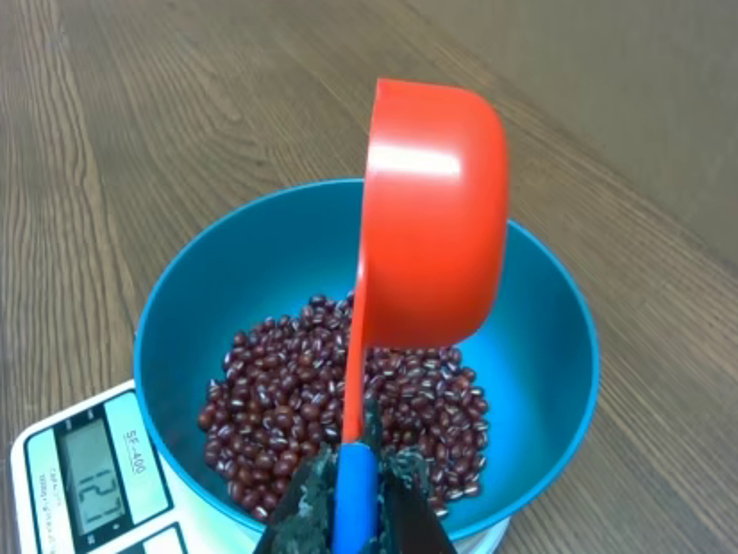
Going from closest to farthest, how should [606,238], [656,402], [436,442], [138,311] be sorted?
[436,442] → [656,402] → [138,311] → [606,238]

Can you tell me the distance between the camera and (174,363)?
22.7 cm

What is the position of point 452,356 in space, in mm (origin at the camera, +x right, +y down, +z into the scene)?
(40, 38, 278)

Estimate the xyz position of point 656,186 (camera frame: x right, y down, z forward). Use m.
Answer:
(0.219, -0.068, 0.437)

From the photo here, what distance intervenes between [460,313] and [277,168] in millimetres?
362

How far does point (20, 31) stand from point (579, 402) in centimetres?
67.7

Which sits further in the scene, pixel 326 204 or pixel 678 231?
pixel 678 231

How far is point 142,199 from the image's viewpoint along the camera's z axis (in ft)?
1.395

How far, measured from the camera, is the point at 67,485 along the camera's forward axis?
0.259 meters

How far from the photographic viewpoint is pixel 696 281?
386 millimetres

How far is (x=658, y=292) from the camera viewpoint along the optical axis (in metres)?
0.378

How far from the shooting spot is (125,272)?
14.67 inches

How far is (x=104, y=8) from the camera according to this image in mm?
664

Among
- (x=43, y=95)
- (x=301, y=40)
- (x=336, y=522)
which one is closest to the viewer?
(x=336, y=522)

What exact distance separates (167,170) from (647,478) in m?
0.383

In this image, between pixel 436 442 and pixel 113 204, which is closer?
pixel 436 442

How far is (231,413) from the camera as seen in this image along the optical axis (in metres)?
0.240

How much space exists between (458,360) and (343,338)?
0.056 metres

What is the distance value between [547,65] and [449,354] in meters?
0.343

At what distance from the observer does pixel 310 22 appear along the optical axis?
653 millimetres

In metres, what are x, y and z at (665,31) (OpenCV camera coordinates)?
(0.203, -0.168, 0.392)

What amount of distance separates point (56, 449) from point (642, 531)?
27.6 cm

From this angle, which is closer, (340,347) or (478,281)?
(478,281)
